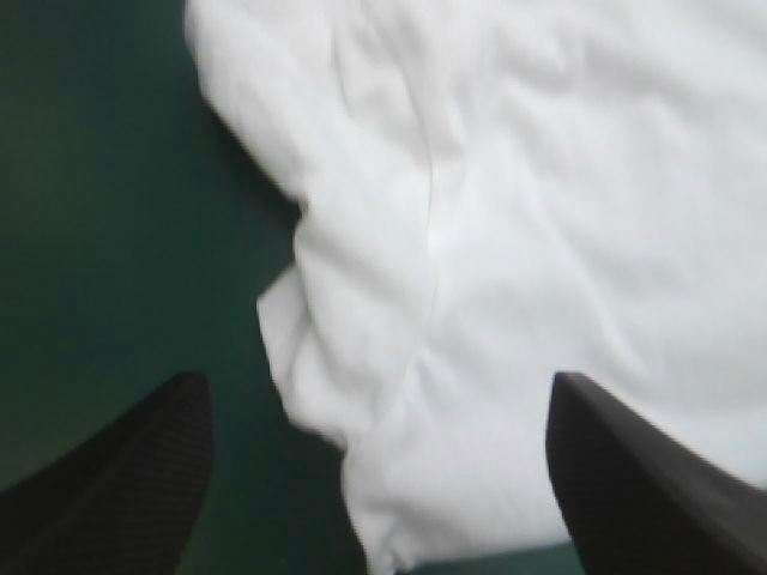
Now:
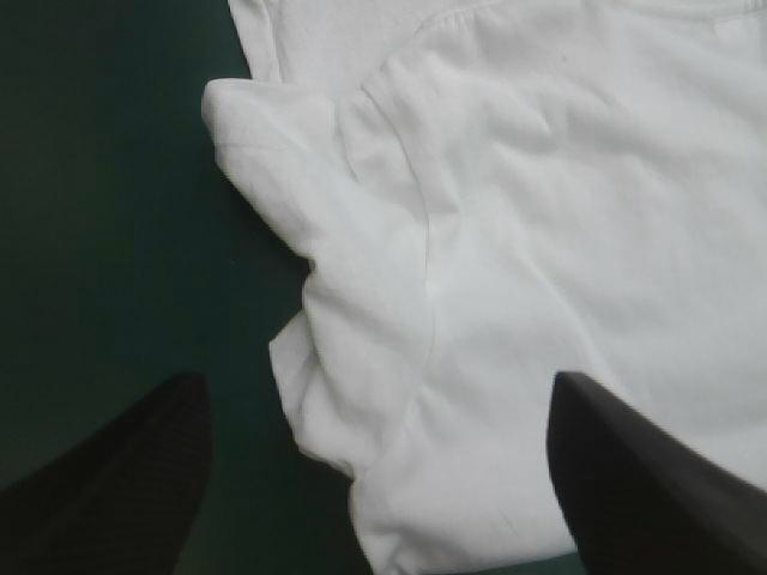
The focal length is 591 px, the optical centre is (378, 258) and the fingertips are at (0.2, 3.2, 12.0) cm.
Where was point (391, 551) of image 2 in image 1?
[386, 531]
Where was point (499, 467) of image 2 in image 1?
[502, 442]
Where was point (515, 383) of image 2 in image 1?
[521, 349]
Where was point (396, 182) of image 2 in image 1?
[397, 119]
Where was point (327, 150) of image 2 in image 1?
[323, 79]
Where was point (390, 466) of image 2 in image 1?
[385, 437]
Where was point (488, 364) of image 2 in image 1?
[493, 328]
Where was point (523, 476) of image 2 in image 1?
[527, 453]
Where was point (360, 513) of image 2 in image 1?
[352, 489]
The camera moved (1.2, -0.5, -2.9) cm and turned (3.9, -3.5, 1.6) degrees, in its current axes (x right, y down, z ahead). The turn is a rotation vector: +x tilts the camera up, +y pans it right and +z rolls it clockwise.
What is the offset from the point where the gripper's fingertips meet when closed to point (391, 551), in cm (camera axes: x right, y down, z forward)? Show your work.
Same point in image 1: (386, 531)
Lens distortion: small
Without the rotation = (386, 531) rotated by (-3.9, 3.5, -1.6) degrees = (432, 582)
Parallax in x = 432 - 391 = 41 px
Pixels from centre = 432 - 378 = 54 px
Depth = (focal length * move right - pixels from centre * move ahead) / parallax = (591 * 1.2 - 54 * (-2.9)) / 41 = (709.2 - (-156.6)) / 41 = 865.8 / 41 = 21.1 cm
Right of the camera = (x - centre x) * depth / focal length = (391 - 378) * 21.1 / 591 = 0.5 cm
Down from the camera = (y - centre y) * depth / focal length = (551 - 258) * 21.1 / 591 = 10.5 cm
From the fingertips = (right, down, depth) - fingertips = (0.5, 10.5, 21.1) - (0.2, 3.2, 12.0) = (0.3, 7.3, 9.1) cm
Between the fingers? no
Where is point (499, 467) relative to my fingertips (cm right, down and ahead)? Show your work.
Same point in image 1: (502, 442)
Lens distortion: small
Without the rotation = (502, 442) rotated by (-3.9, 3.5, -1.6) degrees = (550, 486)
Parallax in x = 550 - 499 = 51 px
Pixels from centre = 550 - 378 = 172 px
Depth = (focal length * move right - pixels from centre * move ahead) / parallax = (591 * 1.2 - 172 * (-2.9)) / 51 = (709.2 - (-498.8)) / 51 = 1208 / 51 = 23.7 cm
Right of the camera = (x - centre x) * depth / focal length = (499 - 378) * 23.7 / 591 = 4.9 cm
Down from the camera = (y - centre y) * depth / focal length = (467 - 258) * 23.7 / 591 = 8.4 cm
From the fingertips = (right, down, depth) - fingertips = (4.9, 8.4, 23.7) - (0.2, 3.2, 12.0) = (4.7, 5.2, 11.7) cm
Between the fingers? no
